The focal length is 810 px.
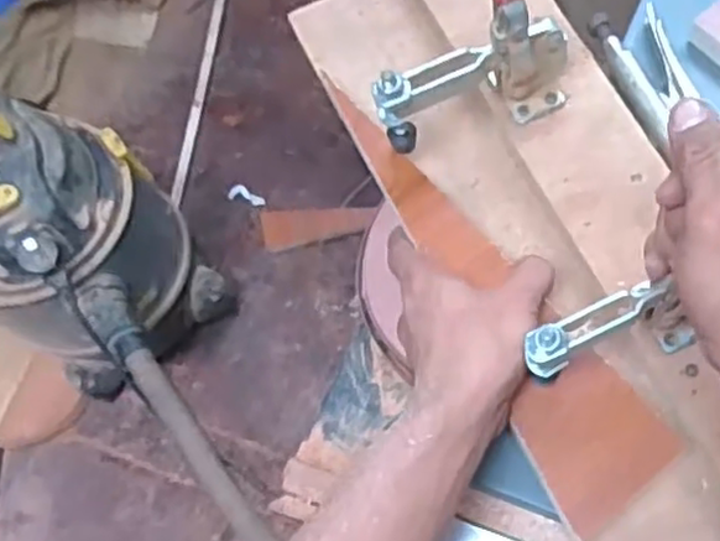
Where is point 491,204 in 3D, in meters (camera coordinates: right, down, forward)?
(0.085, -0.040, 0.508)

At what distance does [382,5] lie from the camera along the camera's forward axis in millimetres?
584

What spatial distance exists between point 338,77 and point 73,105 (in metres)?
1.28

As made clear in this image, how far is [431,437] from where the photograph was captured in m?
0.37

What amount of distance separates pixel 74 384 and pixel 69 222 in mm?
351

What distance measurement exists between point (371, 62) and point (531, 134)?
0.13m

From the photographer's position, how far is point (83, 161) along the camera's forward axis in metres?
1.23

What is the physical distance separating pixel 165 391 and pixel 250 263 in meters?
0.44

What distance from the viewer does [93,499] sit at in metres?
1.39

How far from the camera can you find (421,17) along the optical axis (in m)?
0.58

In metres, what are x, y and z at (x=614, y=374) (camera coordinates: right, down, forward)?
(0.141, 0.057, 0.426)

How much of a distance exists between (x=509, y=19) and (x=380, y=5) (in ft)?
0.52

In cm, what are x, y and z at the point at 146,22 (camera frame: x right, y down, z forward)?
(-40.0, -48.6, 185.1)

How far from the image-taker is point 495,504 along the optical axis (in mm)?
453

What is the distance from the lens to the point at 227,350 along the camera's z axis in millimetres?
1494

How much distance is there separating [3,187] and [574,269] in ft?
2.93

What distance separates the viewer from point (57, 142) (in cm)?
120.8

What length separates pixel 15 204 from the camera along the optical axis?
1162 millimetres
